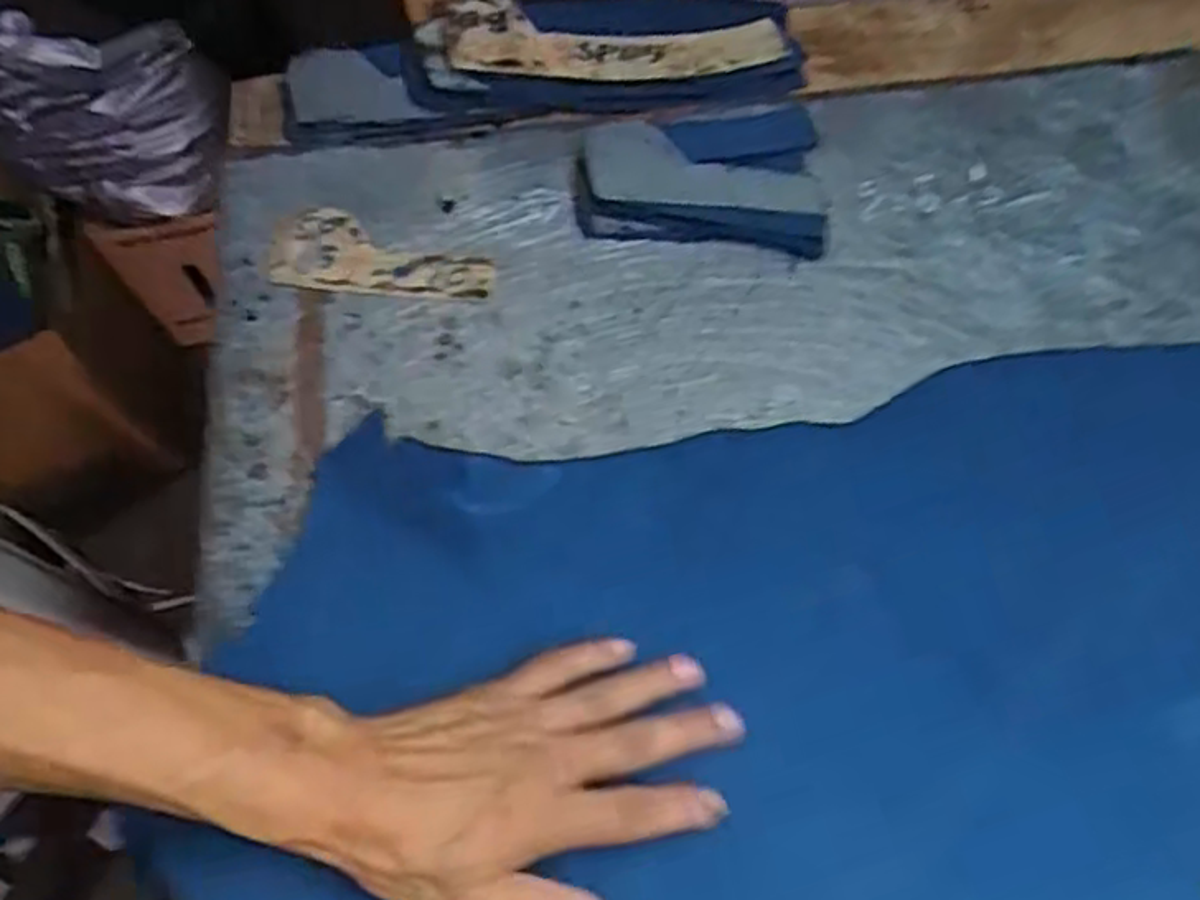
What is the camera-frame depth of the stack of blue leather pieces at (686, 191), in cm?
59.8
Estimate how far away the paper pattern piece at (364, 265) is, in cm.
58.6
